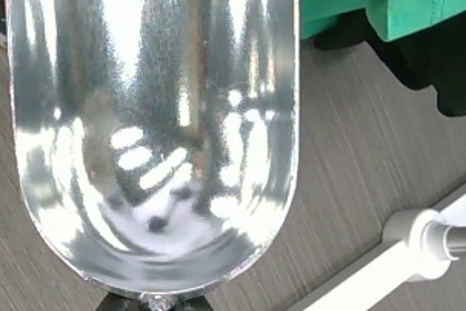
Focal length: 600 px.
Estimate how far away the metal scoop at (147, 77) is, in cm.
12.0
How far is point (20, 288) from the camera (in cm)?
31.8
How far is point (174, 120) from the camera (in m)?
0.121
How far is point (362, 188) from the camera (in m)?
0.472
